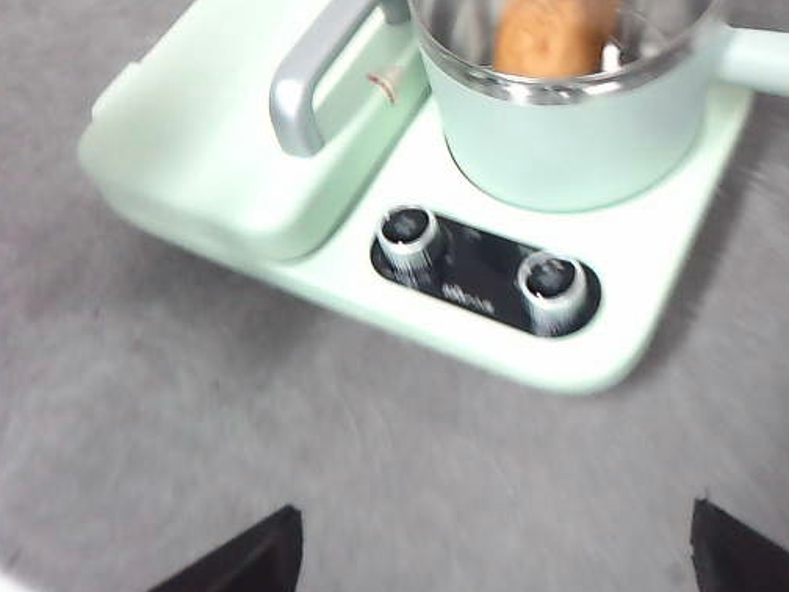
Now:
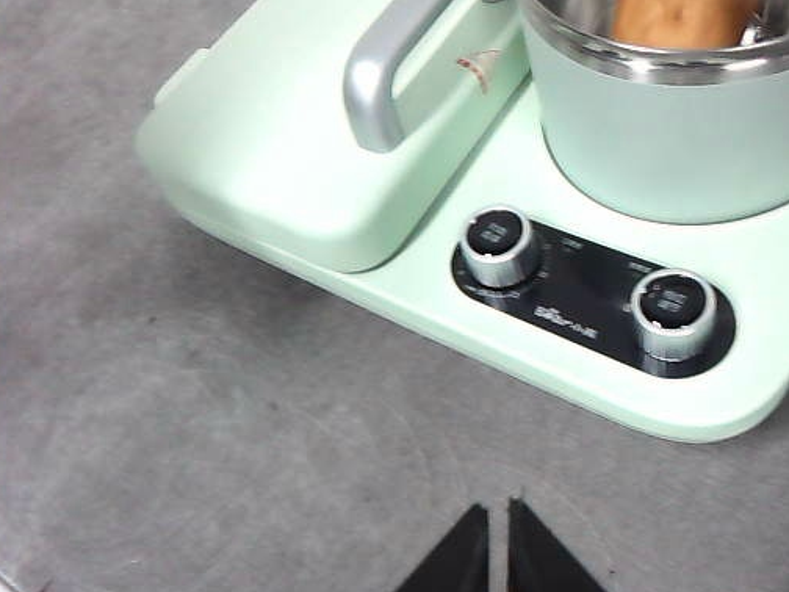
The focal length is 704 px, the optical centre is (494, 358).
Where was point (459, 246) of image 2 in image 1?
[376, 237]
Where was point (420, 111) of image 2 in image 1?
[337, 121]
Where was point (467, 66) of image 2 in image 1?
[376, 81]
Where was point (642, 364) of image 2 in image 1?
[532, 331]
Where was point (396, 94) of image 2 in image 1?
[316, 107]
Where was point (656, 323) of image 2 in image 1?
[540, 297]
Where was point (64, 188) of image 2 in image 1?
out of view
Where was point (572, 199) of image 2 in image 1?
[470, 194]
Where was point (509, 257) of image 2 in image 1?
[418, 246]
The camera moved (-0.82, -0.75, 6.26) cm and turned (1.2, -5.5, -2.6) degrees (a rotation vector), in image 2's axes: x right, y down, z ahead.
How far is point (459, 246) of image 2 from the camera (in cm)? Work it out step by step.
Match in image 1: (376, 237)
Lens distortion: small
Without the rotation = (376, 237) rotated by (-1.2, 5.5, 2.6) degrees = (450, 250)
Parallax in x = 450 − 459 = -9 px, too small to triangulate
Estimated depth ≈ 33.3 cm
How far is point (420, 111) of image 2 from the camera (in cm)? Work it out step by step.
Match in image 1: (337, 121)
Lens distortion: small
Without the rotation = (337, 121) rotated by (-1.2, 5.5, 2.6) degrees = (418, 136)
Parallax in y = 136 − 111 = 25 px
Pixels from centre = 136 − 358 = -222 px
Depth = (focal length × move down − pixels from centre × move ahead) / parallax = (704 × (-0.75) − (-222) × 6.26) / 25 = (-528 − (-1389.72)) / 25 = 861.72 / 25 = 34.5 cm
